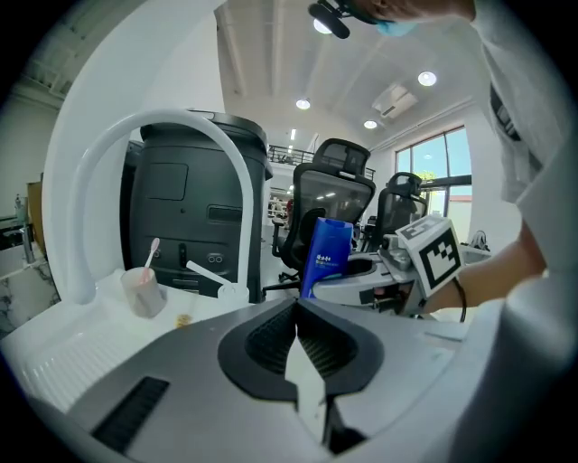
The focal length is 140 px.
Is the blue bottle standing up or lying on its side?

Standing up

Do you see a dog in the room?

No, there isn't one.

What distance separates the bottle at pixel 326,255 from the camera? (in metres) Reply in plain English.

It's about 0.167 m away.

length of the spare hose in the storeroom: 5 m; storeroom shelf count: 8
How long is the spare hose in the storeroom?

5 m

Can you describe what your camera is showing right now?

A gripper faces a white sink area with a cup holding a toothbrush and a blue bottle, with black office chairs, a large dark container and a person in a bright room behind.

